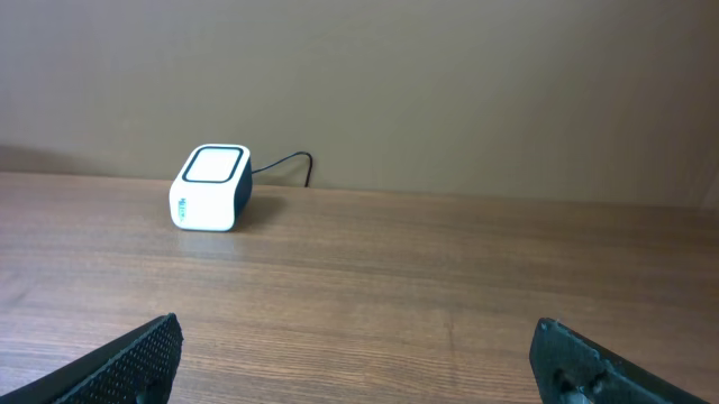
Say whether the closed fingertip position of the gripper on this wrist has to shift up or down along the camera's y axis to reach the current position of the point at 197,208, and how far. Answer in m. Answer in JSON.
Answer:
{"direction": "up", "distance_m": 0.025}

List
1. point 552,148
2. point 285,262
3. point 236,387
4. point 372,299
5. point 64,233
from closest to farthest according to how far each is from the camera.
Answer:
point 236,387 → point 372,299 → point 285,262 → point 64,233 → point 552,148

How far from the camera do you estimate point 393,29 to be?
0.527m

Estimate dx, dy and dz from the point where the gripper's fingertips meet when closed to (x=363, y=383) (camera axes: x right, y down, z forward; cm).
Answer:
(0.6, 11.2, 19.7)

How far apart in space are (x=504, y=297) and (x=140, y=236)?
458 mm

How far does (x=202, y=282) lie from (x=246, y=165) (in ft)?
0.626

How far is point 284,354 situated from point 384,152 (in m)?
0.378

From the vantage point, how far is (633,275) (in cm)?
42.7

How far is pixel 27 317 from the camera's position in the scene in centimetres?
34.7

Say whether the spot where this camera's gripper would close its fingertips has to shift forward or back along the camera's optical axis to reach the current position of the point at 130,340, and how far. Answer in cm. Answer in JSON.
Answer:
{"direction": "back", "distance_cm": 1.9}

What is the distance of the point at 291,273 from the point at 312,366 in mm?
132

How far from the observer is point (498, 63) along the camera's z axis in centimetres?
53.3

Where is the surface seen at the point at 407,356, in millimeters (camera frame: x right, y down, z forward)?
(45, 135, 316)

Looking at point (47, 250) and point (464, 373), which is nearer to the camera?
point (464, 373)

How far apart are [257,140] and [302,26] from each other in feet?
0.645

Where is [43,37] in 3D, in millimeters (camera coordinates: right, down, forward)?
(-497, -260, 574)

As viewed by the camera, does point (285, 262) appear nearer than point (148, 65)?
Yes

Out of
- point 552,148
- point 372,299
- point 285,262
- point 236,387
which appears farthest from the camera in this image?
point 552,148

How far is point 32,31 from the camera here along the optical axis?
0.571m

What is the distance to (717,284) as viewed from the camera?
0.415m

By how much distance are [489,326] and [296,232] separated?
0.882 ft

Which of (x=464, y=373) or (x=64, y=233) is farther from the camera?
(x=64, y=233)

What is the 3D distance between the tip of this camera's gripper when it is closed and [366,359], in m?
0.240

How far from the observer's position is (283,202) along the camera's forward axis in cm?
58.0

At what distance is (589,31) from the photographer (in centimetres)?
50.5

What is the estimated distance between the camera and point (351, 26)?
52.9cm

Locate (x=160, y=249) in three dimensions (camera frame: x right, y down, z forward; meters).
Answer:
(-0.246, 0.061, 0.456)
